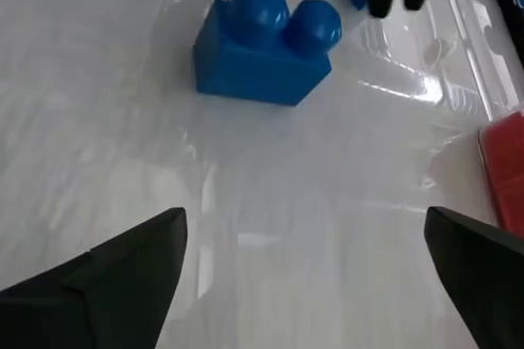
gripper advance to level with the block at (x=263, y=46) - 7.5 centimeters
TCP correction for the block at (x=263, y=46) - left: 1.4 centimeters, up: 5.2 centimeters
